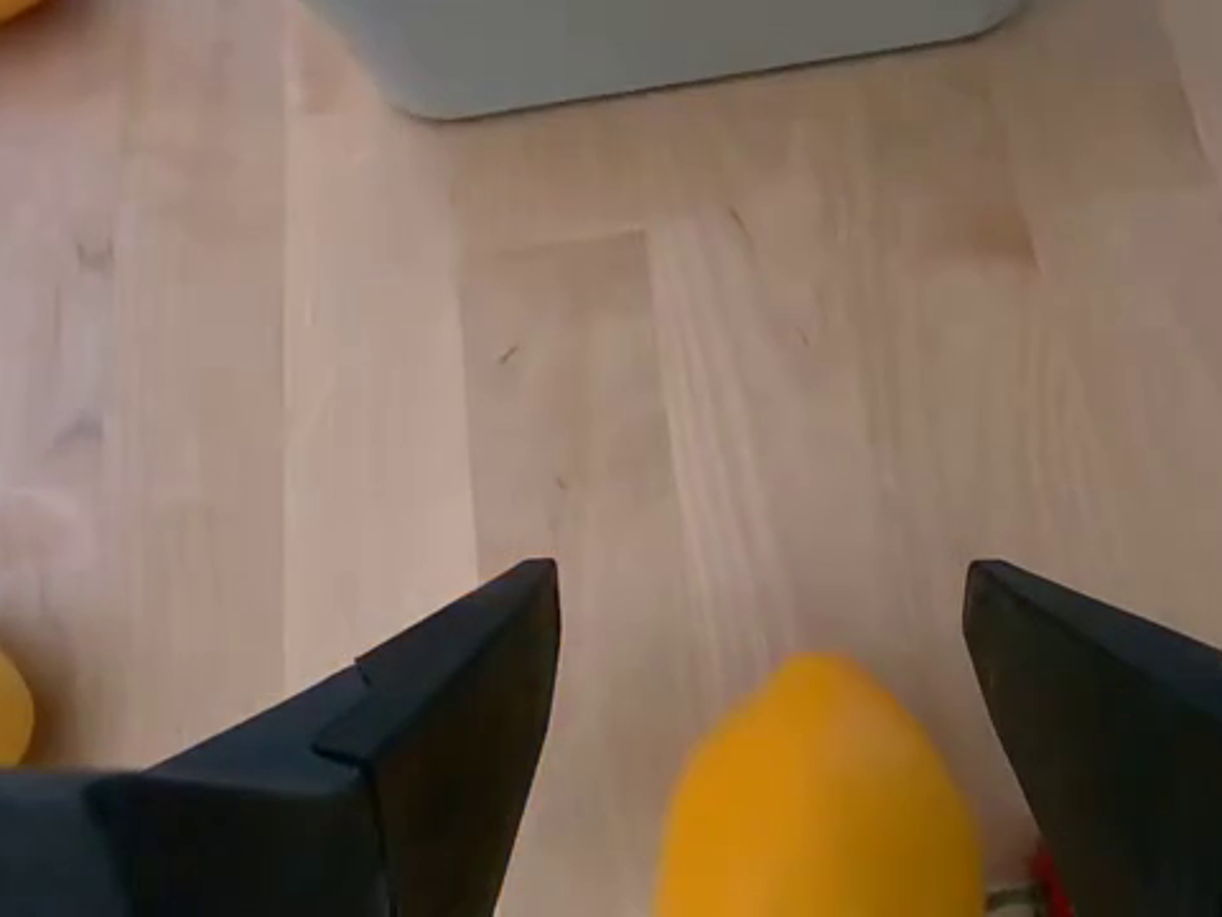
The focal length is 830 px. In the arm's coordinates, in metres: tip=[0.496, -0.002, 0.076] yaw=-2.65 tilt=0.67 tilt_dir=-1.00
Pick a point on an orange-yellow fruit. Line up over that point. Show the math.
Orange-yellow fruit: at (821, 829)
Spot straight below the gripper: (765, 660)
Error right in the image: about 0.006 m
Error up in the image: about -0.028 m
Image right, in the arm's axes = (cos(yaw), sin(yaw)) = (cos(-2.65), sin(-2.65)) = (-0.882, -0.472)
Image up, in the arm's axes = (-sin(yaw), cos(yaw)) = (0.472, -0.882)
Move = error right * image right + error up * image up = 0.006 * (-0.882, -0.472) + (-0.028) * (0.472, -0.882) = (-0.019, 0.022) m
New position = tip + move = (0.496, -0.002) + (-0.019, 0.022) = (0.477, 0.020) m
Distance to move = sqrt((-0.019)^2 + 0.022^2) = 0.029 m
Already lined up (within 0.02 m)? 0.029 >= 0.02, so no
